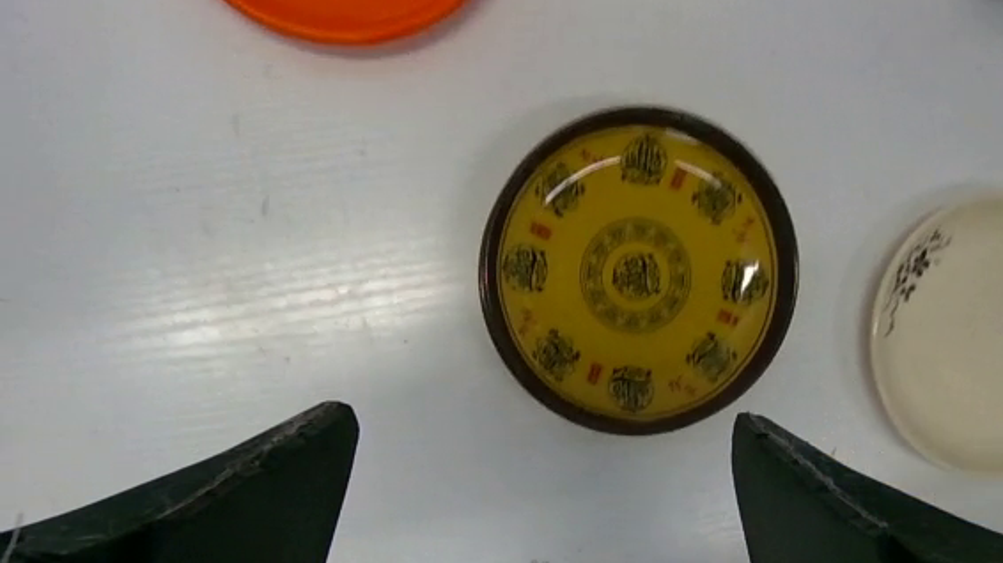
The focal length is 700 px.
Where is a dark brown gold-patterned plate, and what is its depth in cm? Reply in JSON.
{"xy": [640, 255], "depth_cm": 33.9}
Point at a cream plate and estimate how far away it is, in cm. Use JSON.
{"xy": [998, 312], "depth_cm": 38.0}
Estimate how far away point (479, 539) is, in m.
0.334
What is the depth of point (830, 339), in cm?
36.2
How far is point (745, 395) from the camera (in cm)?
35.5
